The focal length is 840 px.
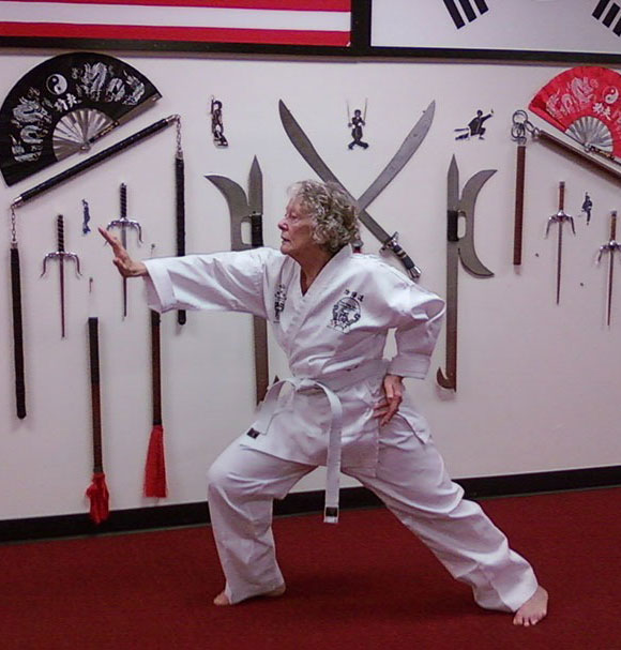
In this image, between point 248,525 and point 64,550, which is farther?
point 64,550

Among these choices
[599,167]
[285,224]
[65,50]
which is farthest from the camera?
[599,167]

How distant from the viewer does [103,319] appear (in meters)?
3.00

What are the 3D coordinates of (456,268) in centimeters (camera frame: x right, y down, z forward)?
(57, -22, 328)

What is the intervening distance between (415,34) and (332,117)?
45 cm

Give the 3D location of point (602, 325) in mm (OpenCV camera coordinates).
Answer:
(1207, 0, 3494)

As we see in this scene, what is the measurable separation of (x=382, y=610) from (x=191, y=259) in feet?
3.88

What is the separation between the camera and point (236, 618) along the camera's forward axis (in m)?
2.45

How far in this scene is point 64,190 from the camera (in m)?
2.92

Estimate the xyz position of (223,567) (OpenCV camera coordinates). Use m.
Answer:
(-0.26, 0.71, 2.49)

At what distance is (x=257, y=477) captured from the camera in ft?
7.88

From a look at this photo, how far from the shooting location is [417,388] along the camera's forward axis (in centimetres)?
331

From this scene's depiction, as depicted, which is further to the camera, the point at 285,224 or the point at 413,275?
the point at 413,275

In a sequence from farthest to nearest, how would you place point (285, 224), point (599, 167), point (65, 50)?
1. point (599, 167)
2. point (65, 50)
3. point (285, 224)

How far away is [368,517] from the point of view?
10.7 ft

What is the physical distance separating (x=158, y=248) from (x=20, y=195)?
50 cm

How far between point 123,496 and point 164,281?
1059mm

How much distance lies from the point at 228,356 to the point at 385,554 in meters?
0.91

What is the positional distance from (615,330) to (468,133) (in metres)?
1.04

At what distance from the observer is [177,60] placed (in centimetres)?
295

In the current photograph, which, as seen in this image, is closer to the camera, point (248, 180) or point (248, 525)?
point (248, 525)

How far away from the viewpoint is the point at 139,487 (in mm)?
3111

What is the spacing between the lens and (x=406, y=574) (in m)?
2.76
